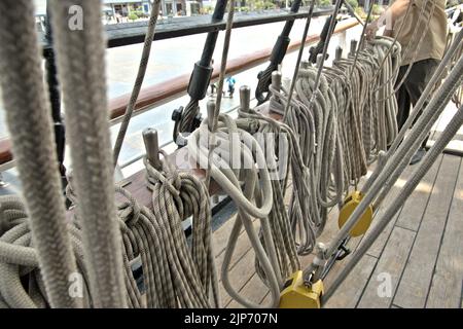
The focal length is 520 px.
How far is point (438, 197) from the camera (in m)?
3.37
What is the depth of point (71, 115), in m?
1.02
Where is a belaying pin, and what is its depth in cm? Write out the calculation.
Pixel: (152, 147)
Endpoints: (148, 128), (156, 169)
Size in the image = √((156 − 148)² + (169 − 128)²) = 42 px
True size ≈ 13.3 cm
Distance = focal length × true size / size in the image = 520 × 13.3 / 42 = 164.7 cm
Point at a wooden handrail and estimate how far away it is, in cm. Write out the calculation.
Pixel: (183, 80)
Endpoints: (109, 111), (356, 21)
Size in the image = √((356 − 109)² + (111 − 21)²) = 263 px
True size ≈ 130.5 cm
Distance = focal length × true size / size in the image = 520 × 130.5 / 263 = 258.0 cm
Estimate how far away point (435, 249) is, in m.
2.84
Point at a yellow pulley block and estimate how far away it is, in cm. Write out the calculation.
Pixel: (350, 210)
Endpoints: (350, 193), (360, 234)
Size in the image = √((360 − 350)² + (234 − 193)²) = 42 px
True size ≈ 20.9 cm
Distance = focal length × true size / size in the image = 520 × 20.9 / 42 = 258.8 cm
